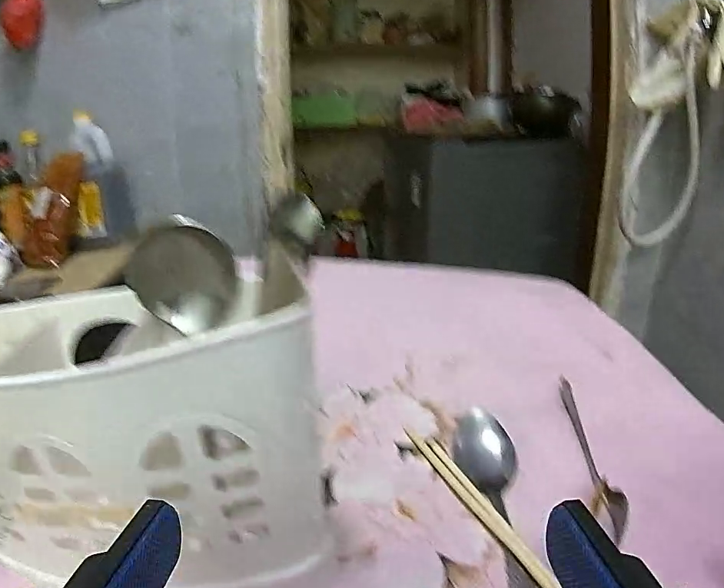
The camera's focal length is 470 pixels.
Operator: depth from camera for the small spoon at (595, 463)
Answer in a sentence.
Robot: From the viewpoint of this photo, the small spoon at (595, 463) is 0.8 ft away.
Operator: Give the pixel coordinates of a large spoon.
Robot: (498, 509)
Operator: Give the pixel coordinates of a white utensil holder.
Robot: (124, 448)
